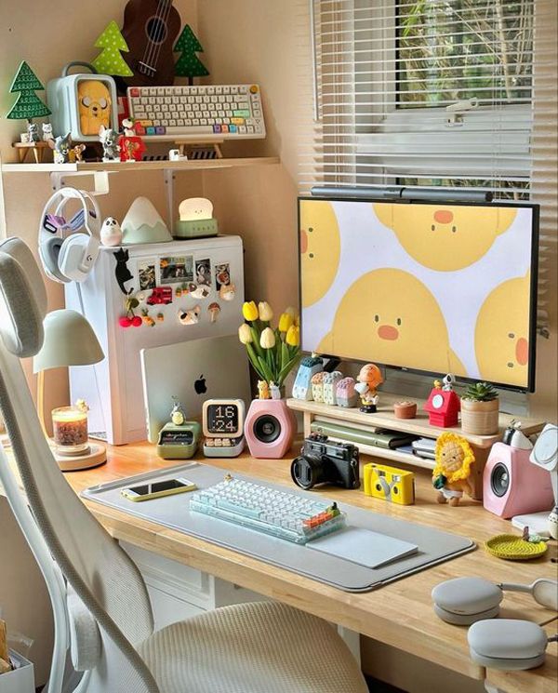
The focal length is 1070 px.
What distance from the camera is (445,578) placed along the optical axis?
1.72 m

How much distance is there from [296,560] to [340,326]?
804mm

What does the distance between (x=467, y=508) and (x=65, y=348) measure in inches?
35.2

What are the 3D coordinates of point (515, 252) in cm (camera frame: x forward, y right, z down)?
(210, 46, -18)

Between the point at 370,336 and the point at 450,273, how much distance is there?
27cm

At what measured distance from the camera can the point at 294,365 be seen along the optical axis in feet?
8.36

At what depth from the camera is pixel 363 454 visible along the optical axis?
2.38m

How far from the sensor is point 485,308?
7.14 ft

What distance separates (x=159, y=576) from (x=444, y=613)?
866 mm

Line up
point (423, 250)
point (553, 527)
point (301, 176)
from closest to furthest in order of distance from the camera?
1. point (553, 527)
2. point (423, 250)
3. point (301, 176)

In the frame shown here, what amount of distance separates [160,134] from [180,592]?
1.10 m

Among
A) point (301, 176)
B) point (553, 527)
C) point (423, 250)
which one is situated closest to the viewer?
point (553, 527)

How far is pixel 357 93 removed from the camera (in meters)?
2.56

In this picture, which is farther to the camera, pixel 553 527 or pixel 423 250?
pixel 423 250

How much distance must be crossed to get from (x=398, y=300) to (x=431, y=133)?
0.40m

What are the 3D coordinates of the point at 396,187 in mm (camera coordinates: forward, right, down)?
(2318, 254, -343)

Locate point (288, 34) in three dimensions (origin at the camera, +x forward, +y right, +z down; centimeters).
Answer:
(265, 2, -77)

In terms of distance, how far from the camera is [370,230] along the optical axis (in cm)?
237

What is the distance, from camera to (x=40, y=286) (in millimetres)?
1820

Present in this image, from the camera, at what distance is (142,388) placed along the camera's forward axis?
8.55 ft

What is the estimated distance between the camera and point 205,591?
7.11 feet

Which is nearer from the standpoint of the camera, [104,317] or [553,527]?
[553,527]
